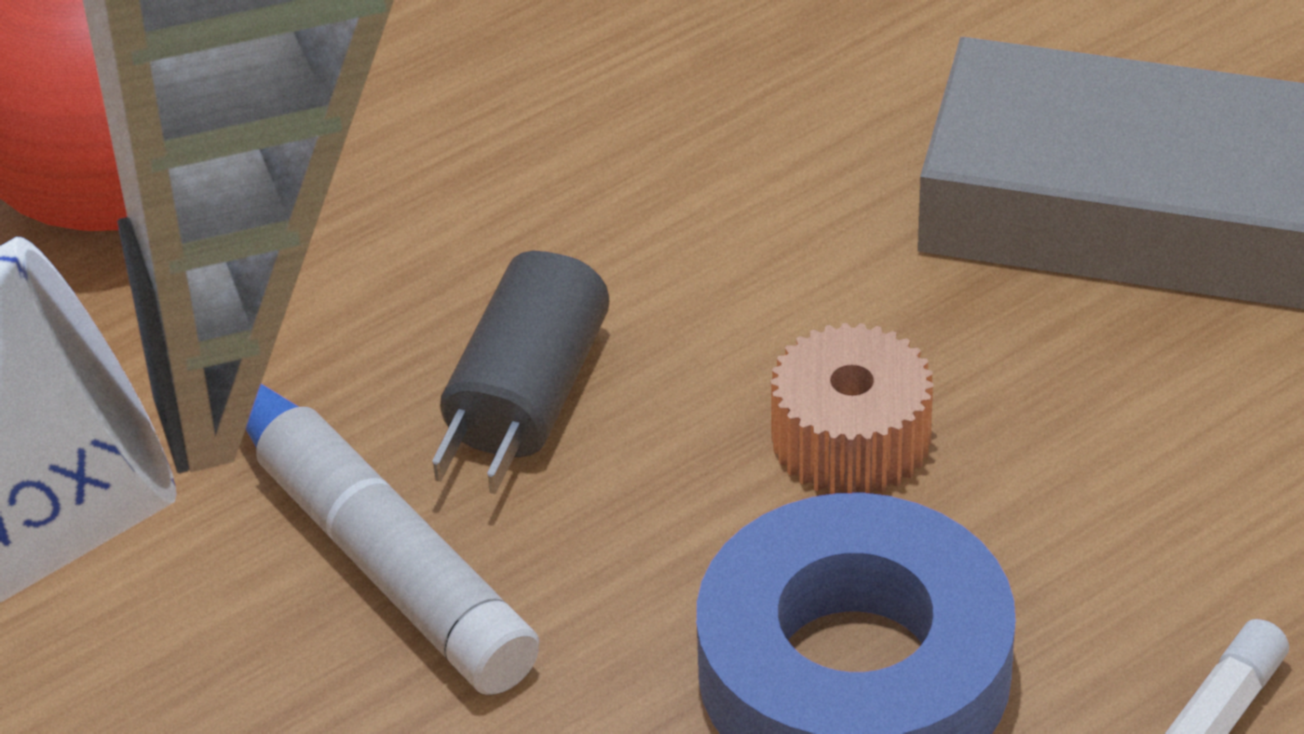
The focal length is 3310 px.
1. I need the actual distance from the charger located at (x=522, y=360) to the point at (x=875, y=156), not the on-screen one. In m, please.
0.122
2. Guess how far the gear located at (x=851, y=409) is from the lens. In m, please.
0.719
3. Estimate the distance that separates the marker located at (x=392, y=545) and the gear located at (x=851, y=409). In m, please.
0.104
4. how far away is the marker located at (x=392, y=545) from the camera in this shot
In m, please.
0.699
5. how far apart the point at (x=966, y=101) and the point at (x=710, y=692)
In m, please.
0.174
6. Compute the norm of the vector from the point at (x=292, y=15) to the point at (x=388, y=42). In m, please.
0.519
7. Is the point at (x=710, y=692) in front of the point at (x=875, y=156), as seen from the camera? Return a boolean.
true
